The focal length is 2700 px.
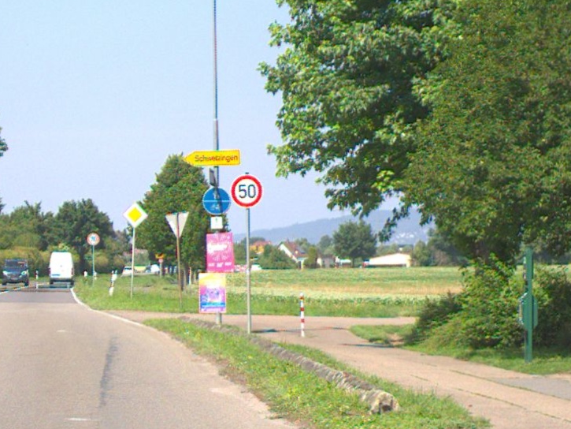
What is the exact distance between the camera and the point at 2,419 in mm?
24165

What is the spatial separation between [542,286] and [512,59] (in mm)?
8088

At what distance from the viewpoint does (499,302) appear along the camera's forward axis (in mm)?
49356

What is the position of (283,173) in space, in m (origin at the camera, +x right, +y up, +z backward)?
(-0.04, 0.72, -48.43)

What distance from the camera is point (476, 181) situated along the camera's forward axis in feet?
140

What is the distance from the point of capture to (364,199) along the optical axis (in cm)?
5542

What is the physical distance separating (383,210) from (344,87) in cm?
306

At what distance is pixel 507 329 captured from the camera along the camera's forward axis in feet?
160

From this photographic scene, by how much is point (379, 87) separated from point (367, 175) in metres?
2.50

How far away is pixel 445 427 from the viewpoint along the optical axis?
2320 centimetres

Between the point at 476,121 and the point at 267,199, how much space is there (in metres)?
6.42

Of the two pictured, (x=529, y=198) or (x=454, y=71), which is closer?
(x=529, y=198)

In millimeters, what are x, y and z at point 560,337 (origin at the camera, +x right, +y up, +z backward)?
(4898, -2186, -48342)

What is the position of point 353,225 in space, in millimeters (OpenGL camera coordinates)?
(1211, -197, -48428)

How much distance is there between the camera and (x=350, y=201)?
186 ft

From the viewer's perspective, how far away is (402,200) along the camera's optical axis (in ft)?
176

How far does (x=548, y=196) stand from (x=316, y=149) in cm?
1242

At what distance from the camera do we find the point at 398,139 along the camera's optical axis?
5305 cm

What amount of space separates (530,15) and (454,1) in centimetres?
925
